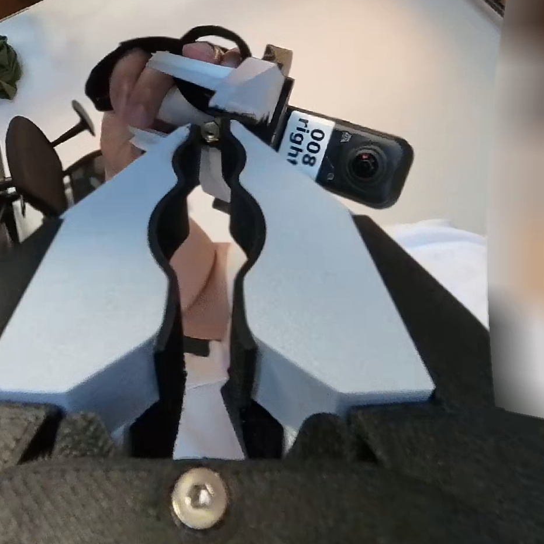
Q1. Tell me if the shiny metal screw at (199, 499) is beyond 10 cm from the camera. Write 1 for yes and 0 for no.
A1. 0

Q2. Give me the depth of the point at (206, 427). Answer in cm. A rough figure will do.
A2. 34 cm

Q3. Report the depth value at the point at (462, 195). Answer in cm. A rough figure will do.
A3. 233 cm

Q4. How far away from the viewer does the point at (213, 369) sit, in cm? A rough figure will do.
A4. 36 cm

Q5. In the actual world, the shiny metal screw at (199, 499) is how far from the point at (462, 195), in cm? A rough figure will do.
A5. 247 cm

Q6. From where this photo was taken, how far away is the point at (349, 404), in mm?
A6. 70 mm

